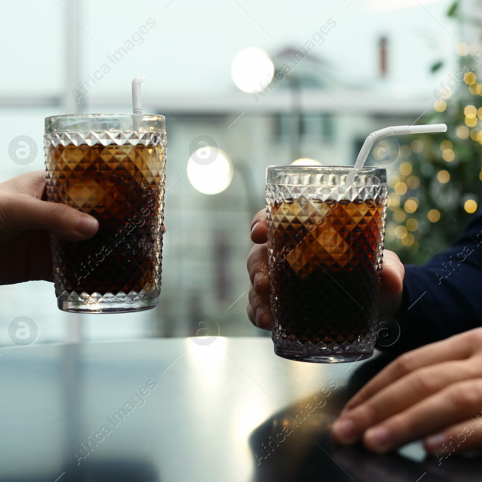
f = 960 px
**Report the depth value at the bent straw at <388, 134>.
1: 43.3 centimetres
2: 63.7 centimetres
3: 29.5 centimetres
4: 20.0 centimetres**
2

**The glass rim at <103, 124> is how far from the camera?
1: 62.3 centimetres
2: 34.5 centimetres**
1

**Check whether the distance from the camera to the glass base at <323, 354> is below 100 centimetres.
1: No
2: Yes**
2

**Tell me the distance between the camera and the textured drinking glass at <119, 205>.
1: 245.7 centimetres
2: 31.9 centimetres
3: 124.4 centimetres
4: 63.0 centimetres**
4

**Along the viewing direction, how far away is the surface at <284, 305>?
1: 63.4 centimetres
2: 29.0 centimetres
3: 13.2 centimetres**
1

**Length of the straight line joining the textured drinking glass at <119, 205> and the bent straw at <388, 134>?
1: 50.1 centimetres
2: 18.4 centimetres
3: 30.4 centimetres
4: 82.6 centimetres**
2

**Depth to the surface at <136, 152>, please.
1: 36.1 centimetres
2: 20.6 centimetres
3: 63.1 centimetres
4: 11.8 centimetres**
3

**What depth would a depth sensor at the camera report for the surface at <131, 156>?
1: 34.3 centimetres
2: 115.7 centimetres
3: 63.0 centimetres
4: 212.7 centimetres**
3

